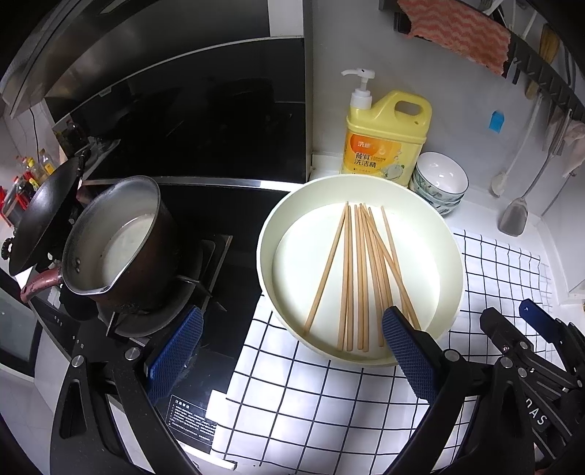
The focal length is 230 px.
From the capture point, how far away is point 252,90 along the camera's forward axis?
0.29 m

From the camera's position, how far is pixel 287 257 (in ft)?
1.09

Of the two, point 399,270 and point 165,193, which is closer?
point 399,270

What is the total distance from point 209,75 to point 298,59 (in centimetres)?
15.0

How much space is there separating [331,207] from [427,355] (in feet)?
1.10

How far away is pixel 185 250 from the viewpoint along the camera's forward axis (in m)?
0.32

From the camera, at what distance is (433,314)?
0.27 meters

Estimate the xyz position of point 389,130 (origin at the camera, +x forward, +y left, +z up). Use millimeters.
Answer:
(296, -152, 178)

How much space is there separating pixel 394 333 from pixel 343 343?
0.19 m

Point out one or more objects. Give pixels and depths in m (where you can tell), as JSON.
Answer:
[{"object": "pot", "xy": [113, 241], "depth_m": 0.304}, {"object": "white basin", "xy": [362, 360]}, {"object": "stove", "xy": [204, 256]}]

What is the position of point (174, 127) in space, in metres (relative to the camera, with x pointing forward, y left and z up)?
(0.368, 0.242, 0.239)

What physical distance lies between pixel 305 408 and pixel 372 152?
397mm

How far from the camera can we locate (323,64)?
0.981 feet

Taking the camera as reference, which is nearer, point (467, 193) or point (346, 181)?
point (346, 181)

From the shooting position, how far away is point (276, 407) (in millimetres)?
231

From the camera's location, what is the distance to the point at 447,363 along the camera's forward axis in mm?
58

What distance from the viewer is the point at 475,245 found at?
346 mm

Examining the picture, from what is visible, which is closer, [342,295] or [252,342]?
[252,342]
